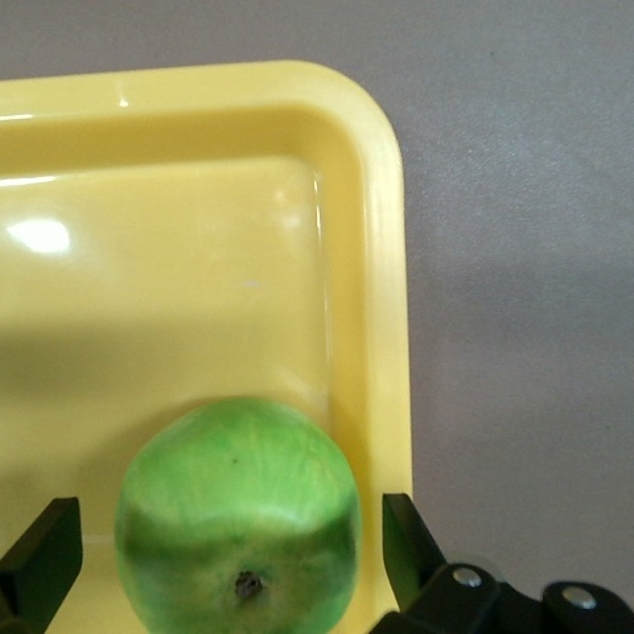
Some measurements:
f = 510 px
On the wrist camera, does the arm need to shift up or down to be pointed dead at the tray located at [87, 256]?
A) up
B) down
A)
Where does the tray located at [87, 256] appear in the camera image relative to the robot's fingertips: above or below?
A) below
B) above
B)
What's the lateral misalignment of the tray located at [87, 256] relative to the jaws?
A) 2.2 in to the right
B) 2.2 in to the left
B)
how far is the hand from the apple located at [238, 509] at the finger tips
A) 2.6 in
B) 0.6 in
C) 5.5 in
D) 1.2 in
D)
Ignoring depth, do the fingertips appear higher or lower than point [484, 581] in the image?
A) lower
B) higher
B)
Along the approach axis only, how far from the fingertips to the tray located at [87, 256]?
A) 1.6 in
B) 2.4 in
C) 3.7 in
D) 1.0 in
A)
